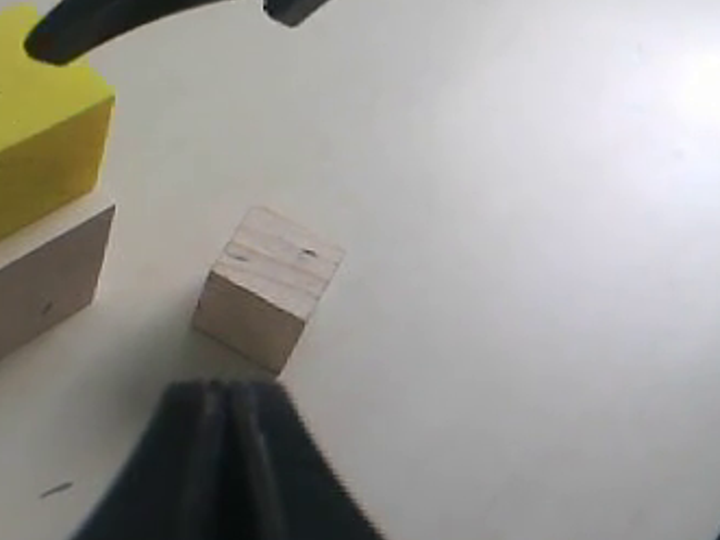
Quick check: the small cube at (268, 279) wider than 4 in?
No.
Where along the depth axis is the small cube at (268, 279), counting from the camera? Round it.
Maybe 19 in.
